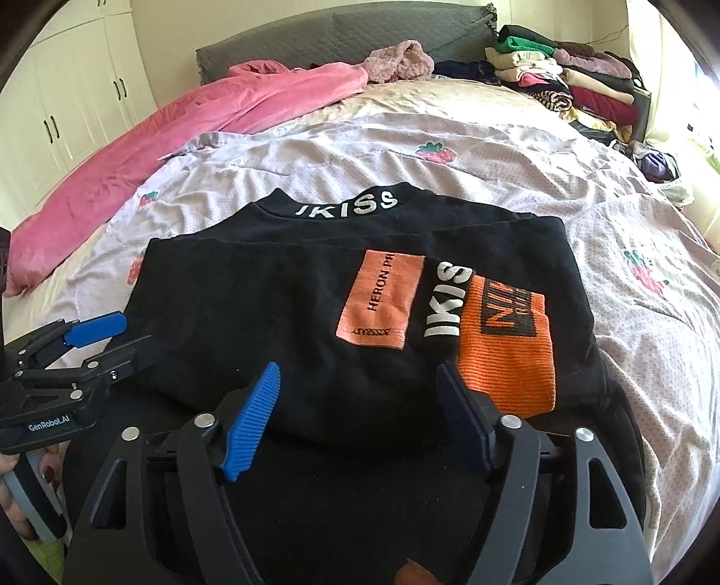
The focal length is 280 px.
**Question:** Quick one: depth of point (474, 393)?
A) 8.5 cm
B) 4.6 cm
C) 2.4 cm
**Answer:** A) 8.5 cm

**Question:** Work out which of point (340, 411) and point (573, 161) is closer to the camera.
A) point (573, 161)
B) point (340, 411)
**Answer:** B) point (340, 411)

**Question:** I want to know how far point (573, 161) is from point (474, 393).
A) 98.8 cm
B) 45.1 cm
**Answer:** B) 45.1 cm

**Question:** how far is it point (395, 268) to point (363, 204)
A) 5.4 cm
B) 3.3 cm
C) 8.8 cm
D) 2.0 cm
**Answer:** C) 8.8 cm

